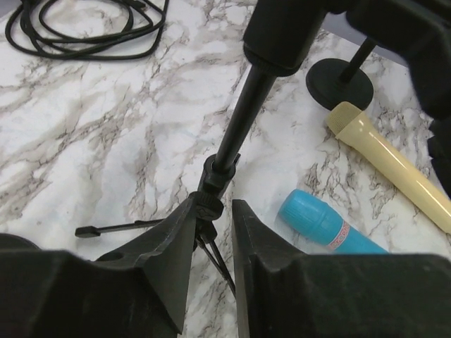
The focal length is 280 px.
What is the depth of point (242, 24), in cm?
48.5
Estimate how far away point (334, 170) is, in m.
0.374
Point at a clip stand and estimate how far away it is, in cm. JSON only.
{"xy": [337, 81], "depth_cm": 43.2}
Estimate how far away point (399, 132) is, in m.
0.427
